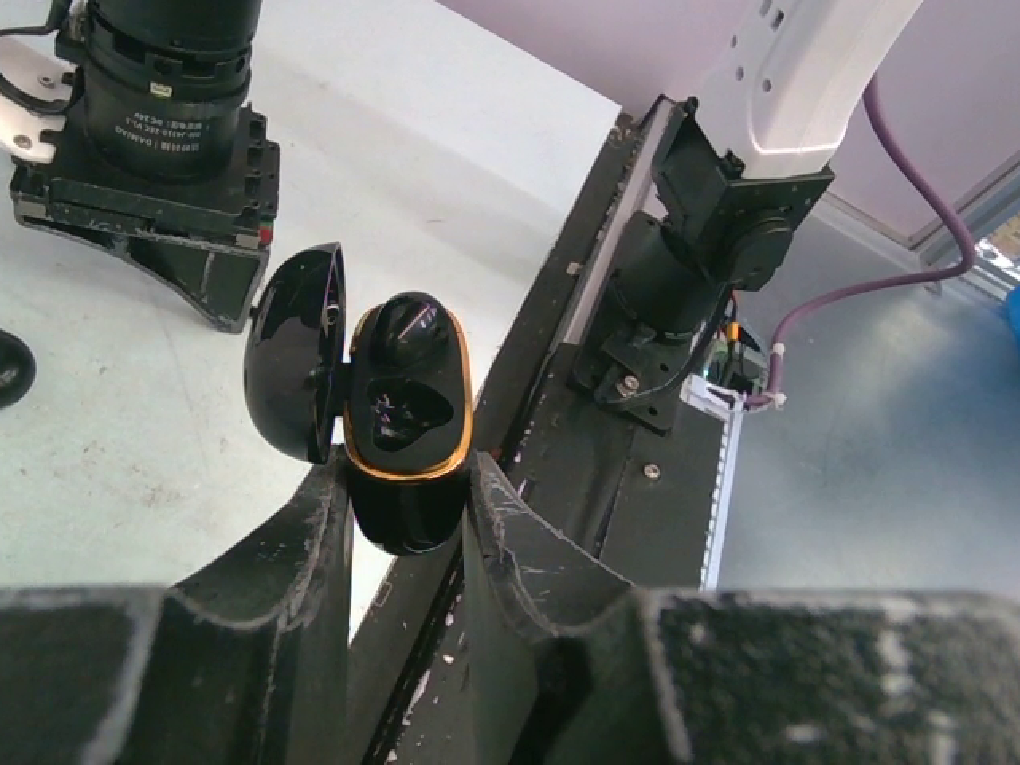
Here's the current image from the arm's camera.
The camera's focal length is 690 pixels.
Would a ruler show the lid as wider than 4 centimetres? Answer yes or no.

no

